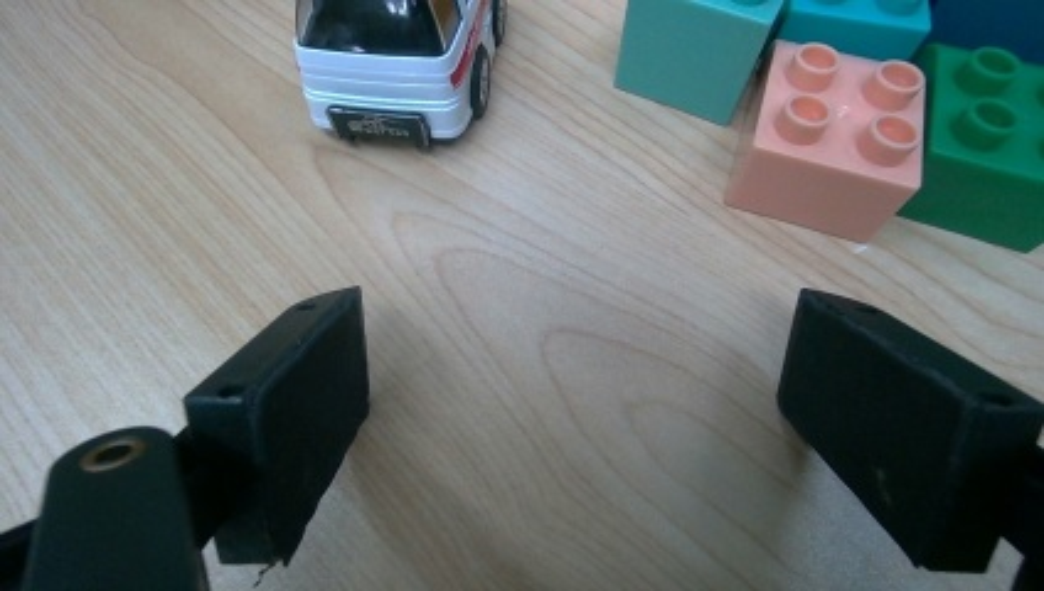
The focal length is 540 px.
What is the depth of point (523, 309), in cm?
11.1
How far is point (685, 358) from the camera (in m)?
0.106
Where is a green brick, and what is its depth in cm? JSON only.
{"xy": [983, 148], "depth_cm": 10.5}
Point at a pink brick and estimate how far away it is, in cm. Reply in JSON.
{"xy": [831, 141], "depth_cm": 10.7}
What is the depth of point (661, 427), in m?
0.099
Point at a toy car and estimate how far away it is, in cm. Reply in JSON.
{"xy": [395, 62], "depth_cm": 11.1}
